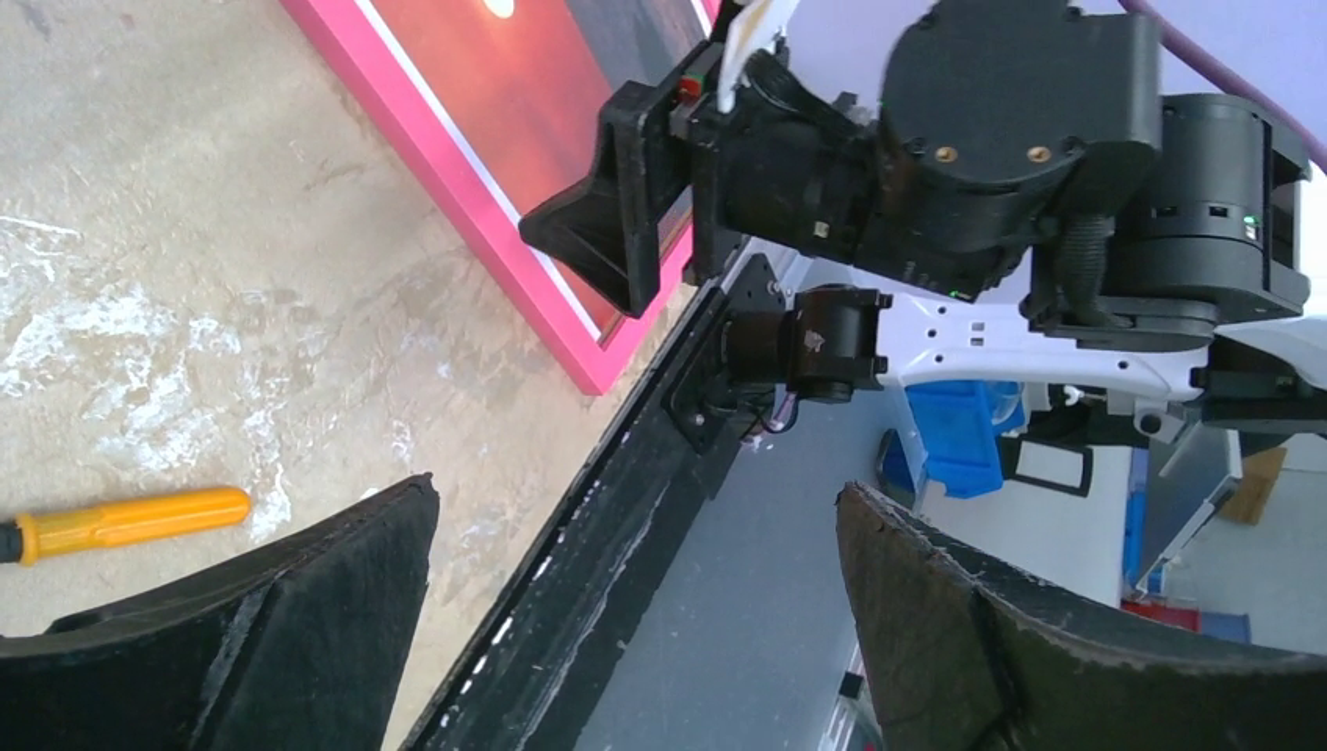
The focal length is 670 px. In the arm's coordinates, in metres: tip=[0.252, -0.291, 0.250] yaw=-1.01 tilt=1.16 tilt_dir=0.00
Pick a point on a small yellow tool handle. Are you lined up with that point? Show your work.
Small yellow tool handle: at (125, 523)
Where the gripper would land if it went straight down: (242, 449)
Gap right in the image ≈ -0.043 m
Gap up in the image ≈ -0.025 m
Image right, in the arm's axes = (cos(yaw), sin(yaw)) = (cos(-1.01), sin(-1.01)) = (0.532, -0.847)
Image up, in the arm's axes = (-sin(yaw), cos(yaw)) = (0.847, 0.532)
Move = gap right × image right + gap up × image up = -0.043 × (0.532, -0.847) + (-0.025) × (0.847, 0.532) = (-0.044, 0.023) m
Goal = tip + move = (0.252, -0.291) + (-0.044, 0.023) = (0.208, -0.268) m
Distance to move = √((-0.044)² + 0.023²) = 0.050 m
Lined up (within 0.02 m)? 0.050 ≥ 0.02, so no
